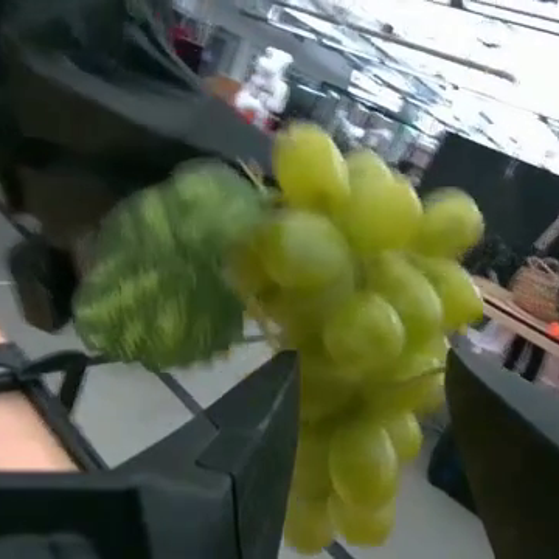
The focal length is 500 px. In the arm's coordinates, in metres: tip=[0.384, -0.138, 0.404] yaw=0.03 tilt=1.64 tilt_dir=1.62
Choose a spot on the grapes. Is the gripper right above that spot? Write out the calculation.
Grapes: pixel (361, 300)
Spot straight below the gripper: (372, 368)
Gap right in the image ≈ -0.008 m
Gap up in the image ≈ 0.002 m
Image right, in the arm's axes = (cos(yaw), sin(yaw)) = (cos(0.03), sin(0.03)) = (1.000, 0.030)
Image up, in the arm's axes = (-sin(yaw), cos(yaw)) = (-0.030, 1.000)
Move = gap right × image right + gap up × image up = -0.008 × (1.000, 0.030) + 0.002 × (-0.030, 1.000) = (-0.008, 0.002) m
Goal = tip + move = (0.384, -0.138) + (-0.008, 0.002) = (0.376, -0.136) m
Length of the move = √((-0.008)² + 0.002²) = 0.008 m
Lined up (within 0.02 m)? 0.008 < 0.02, so yes
